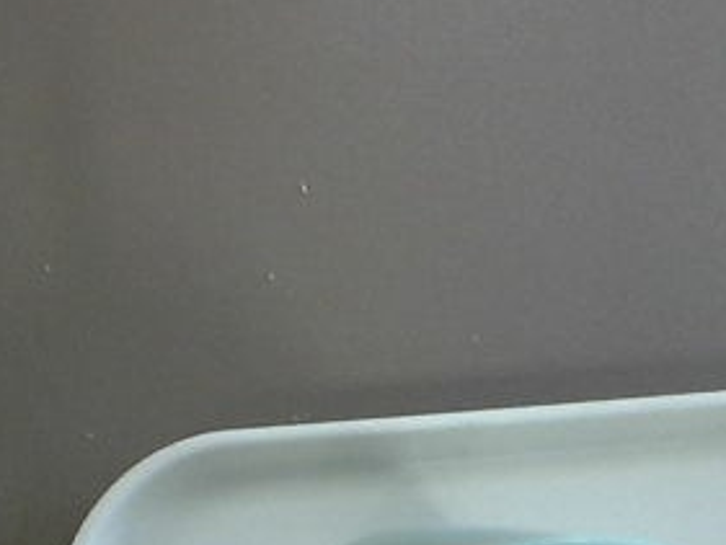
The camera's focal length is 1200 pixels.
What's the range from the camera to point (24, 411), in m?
0.236 m.

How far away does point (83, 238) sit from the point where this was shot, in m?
0.244 m.

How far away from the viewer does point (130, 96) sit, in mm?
251 mm.

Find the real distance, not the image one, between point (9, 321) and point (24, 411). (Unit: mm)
18 mm.

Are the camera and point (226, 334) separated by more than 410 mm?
Nope.

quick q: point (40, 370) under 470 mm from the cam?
Yep.

